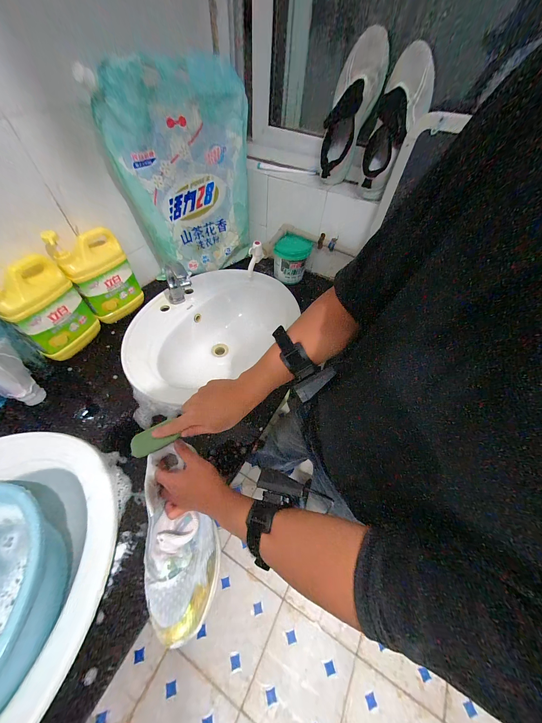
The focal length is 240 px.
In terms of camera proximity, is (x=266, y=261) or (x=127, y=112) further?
(x=266, y=261)

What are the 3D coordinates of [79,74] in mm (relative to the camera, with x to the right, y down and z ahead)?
(-351, -524, 441)

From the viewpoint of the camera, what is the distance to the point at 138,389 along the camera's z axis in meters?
0.569

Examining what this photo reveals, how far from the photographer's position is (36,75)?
41.5cm

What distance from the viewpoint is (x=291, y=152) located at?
800mm

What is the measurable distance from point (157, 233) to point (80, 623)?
82.5 cm

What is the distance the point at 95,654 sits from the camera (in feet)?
1.093

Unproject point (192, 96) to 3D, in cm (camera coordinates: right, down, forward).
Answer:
(-19.7, -66.0, 60.2)

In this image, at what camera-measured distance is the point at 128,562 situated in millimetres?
394

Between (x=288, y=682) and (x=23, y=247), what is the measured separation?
1.514m

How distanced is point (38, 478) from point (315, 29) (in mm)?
1023

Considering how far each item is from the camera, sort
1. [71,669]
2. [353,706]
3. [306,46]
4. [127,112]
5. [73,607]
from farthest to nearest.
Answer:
[353,706] > [127,112] > [306,46] > [73,607] > [71,669]

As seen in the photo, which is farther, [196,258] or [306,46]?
[196,258]

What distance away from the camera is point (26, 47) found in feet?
1.263

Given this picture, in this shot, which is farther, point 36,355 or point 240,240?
point 240,240

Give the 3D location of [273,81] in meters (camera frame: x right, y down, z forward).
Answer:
(0.004, -0.661, 0.571)

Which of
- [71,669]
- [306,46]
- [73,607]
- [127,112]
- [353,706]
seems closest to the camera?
[71,669]

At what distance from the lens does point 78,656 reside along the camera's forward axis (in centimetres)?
33.2

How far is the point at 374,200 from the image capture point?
26.24 inches

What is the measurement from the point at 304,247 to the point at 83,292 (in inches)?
24.98

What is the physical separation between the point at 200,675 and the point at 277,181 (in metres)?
1.669

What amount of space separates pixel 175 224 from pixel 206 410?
0.614 metres

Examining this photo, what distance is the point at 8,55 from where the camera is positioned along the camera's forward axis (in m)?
0.382
